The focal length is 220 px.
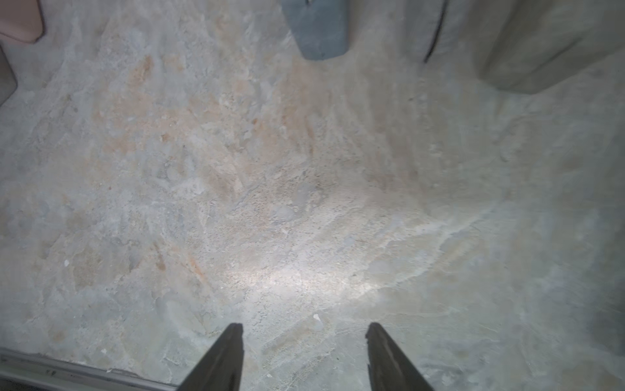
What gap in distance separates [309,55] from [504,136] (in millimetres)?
149

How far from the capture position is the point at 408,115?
0.16 meters

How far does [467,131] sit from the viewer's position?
0.16 meters

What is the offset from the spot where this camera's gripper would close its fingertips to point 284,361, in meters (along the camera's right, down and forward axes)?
(-0.020, 0.094, 0.121)

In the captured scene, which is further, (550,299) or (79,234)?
(79,234)

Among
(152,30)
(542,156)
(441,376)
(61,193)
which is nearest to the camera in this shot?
(542,156)

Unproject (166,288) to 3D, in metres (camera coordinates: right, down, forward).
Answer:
(-0.150, 0.086, 0.238)

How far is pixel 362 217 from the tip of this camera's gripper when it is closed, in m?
0.11

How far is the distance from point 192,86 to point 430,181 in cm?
21.9

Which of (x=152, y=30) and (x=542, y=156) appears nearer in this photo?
(x=542, y=156)

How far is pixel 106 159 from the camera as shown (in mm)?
237

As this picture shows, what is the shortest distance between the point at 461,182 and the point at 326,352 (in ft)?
0.58

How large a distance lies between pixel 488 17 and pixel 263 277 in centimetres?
25.0

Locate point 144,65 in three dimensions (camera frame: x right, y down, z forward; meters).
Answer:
(-0.155, -0.124, 0.211)

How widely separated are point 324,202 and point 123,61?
0.24m

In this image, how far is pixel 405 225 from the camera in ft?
0.57

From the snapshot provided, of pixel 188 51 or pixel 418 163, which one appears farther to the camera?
pixel 188 51

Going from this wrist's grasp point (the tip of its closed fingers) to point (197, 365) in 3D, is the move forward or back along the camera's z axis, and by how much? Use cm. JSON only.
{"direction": "back", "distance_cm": 2.5}

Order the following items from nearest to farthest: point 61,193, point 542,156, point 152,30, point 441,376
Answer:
point 542,156
point 441,376
point 152,30
point 61,193

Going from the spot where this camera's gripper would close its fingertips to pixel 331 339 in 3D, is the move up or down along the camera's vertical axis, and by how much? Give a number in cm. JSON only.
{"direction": "down", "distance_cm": 6.7}

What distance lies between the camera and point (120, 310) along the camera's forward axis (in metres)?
0.26

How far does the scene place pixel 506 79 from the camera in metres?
0.14

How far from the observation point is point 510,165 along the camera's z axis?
15.3 centimetres

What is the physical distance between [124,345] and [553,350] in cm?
42.0

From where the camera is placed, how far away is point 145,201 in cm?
23.1

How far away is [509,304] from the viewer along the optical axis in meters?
0.17

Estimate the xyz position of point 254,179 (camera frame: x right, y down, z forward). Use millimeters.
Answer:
(-46, -20, 199)
